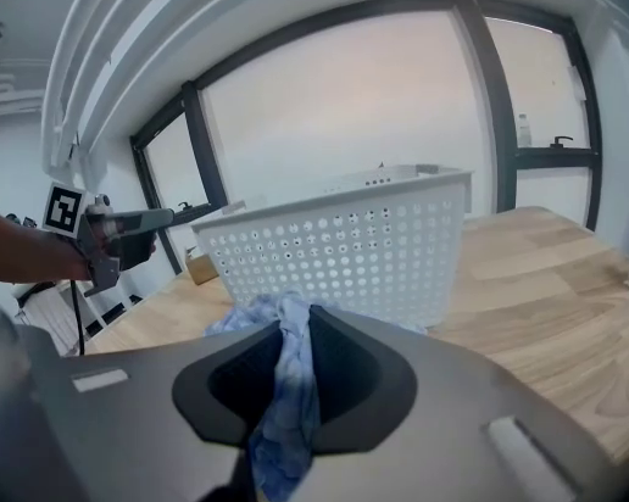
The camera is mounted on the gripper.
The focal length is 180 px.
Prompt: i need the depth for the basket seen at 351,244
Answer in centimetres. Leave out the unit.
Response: 18.8

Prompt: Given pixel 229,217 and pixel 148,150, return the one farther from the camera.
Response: pixel 148,150

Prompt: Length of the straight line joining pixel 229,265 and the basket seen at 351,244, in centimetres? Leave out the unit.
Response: 15.6

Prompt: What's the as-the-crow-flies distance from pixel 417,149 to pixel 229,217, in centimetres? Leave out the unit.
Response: 94.8

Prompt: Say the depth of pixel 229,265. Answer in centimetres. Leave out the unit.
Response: 22.7

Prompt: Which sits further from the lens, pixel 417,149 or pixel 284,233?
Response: pixel 417,149

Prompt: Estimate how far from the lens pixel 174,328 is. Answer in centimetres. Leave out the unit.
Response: 33.9

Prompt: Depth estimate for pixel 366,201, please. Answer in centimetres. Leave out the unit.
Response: 16.2

